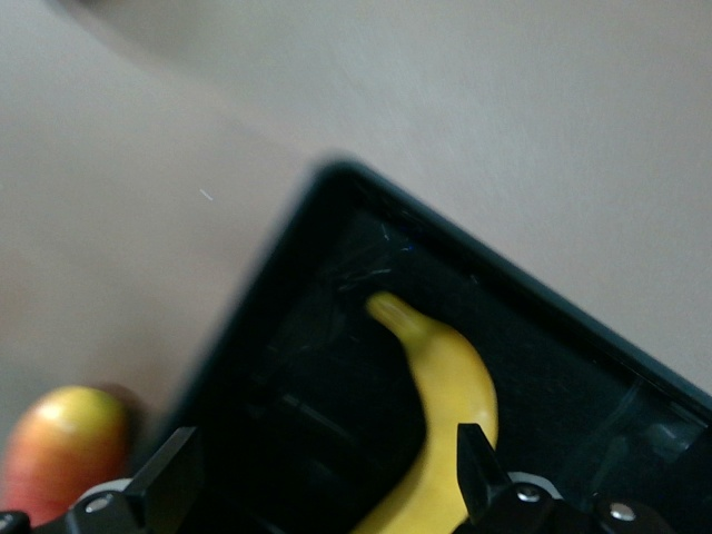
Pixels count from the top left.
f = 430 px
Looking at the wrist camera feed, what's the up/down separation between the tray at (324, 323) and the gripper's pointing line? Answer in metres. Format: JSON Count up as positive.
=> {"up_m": 0.023}
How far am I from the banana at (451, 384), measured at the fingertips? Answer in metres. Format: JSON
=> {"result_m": 0.081}
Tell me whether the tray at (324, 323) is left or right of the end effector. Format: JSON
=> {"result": "left"}
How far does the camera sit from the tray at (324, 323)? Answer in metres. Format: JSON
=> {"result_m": 0.259}
